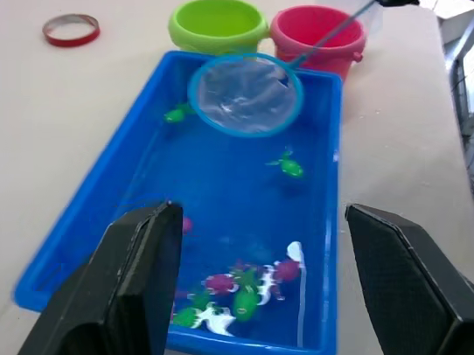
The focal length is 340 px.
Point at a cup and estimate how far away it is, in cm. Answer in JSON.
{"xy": [220, 24], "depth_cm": 44.3}
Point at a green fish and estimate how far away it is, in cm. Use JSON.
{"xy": [246, 300], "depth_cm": 25.6}
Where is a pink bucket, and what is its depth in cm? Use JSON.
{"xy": [298, 27], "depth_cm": 43.5}
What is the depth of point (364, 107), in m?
0.463
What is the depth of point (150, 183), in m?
0.330
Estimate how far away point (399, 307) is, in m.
0.069
